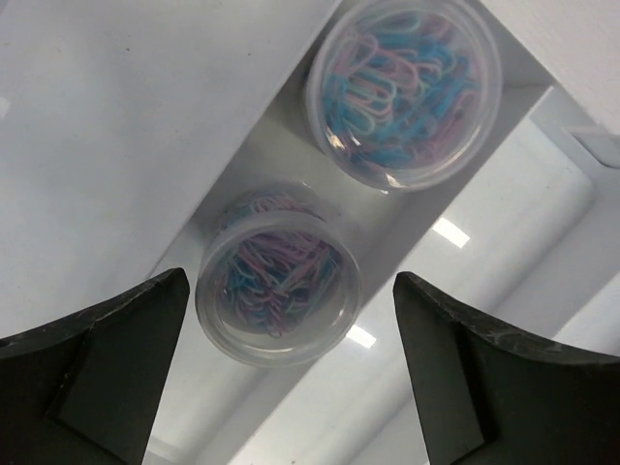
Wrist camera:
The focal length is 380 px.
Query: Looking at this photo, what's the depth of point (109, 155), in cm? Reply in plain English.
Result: 16.3 cm or so.
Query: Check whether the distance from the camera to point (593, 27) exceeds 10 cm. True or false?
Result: true
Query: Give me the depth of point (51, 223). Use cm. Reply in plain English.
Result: I'd say 17.0 cm.
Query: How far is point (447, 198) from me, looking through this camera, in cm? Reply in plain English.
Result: That's 15.7 cm.
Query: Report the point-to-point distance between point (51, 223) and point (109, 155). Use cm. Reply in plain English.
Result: Somewhere around 4.2 cm.
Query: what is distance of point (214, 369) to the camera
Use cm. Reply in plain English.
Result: Looks like 20.1 cm.
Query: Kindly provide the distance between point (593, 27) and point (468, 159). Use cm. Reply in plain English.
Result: I get 10.8 cm.
